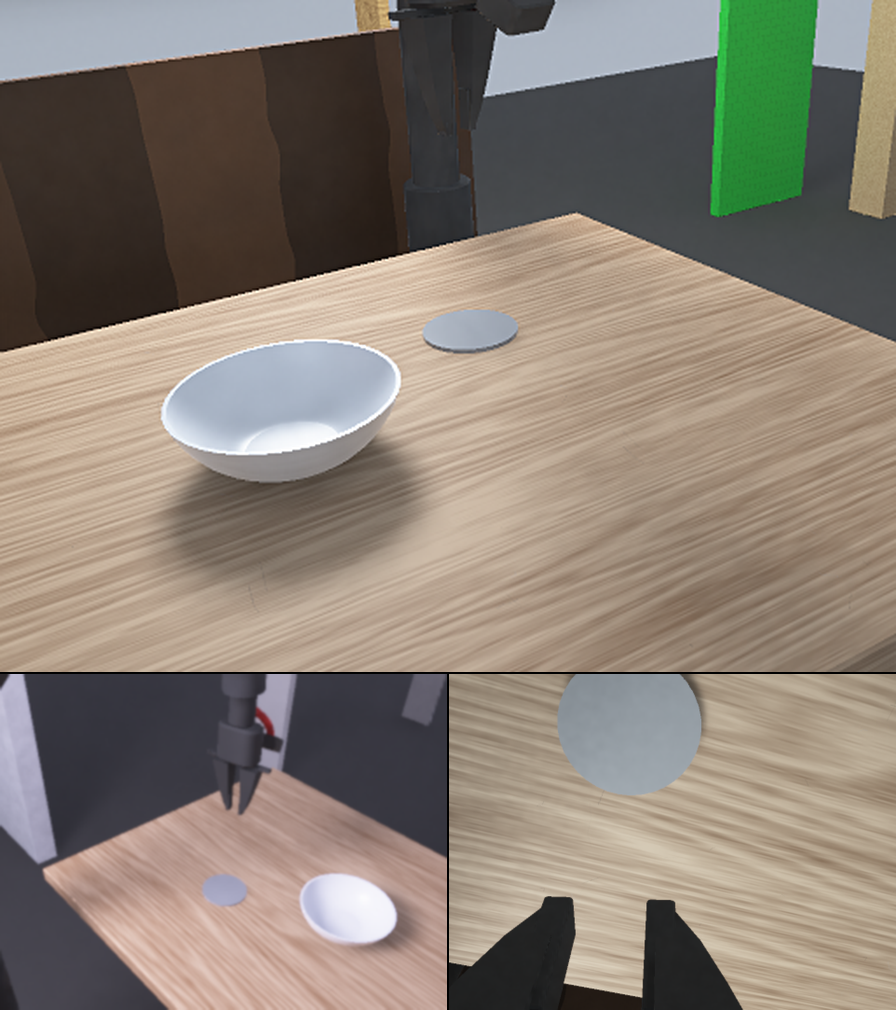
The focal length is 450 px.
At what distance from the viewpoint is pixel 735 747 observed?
280 millimetres

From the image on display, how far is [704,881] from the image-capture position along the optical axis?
0.331 meters

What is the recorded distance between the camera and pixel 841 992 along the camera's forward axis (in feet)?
1.301

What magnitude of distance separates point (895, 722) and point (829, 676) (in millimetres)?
53

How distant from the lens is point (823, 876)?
33.2 cm

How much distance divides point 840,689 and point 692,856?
14.1 centimetres

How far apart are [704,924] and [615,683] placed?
0.626 feet

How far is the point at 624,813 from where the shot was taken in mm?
300

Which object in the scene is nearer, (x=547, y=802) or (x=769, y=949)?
(x=547, y=802)

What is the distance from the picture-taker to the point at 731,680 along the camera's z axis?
0.851 feet

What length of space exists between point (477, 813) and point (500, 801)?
0.063 ft

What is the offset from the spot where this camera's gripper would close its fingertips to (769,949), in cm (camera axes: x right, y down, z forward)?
(9.5, 6.9, 25.6)

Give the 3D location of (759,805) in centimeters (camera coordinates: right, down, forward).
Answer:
(5.8, -2.5, 30.1)

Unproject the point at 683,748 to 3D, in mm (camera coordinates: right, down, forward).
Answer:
(7, -57, 275)

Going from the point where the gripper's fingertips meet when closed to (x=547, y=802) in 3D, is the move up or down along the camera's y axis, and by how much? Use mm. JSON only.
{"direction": "up", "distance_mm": 45}

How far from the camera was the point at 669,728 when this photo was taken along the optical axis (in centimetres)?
26.8

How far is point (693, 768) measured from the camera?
0.286m

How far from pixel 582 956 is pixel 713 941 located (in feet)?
0.349

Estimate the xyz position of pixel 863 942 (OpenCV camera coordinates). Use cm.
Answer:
(15.5, 8.1, 36.7)

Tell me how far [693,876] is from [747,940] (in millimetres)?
78

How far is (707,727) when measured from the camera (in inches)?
10.74
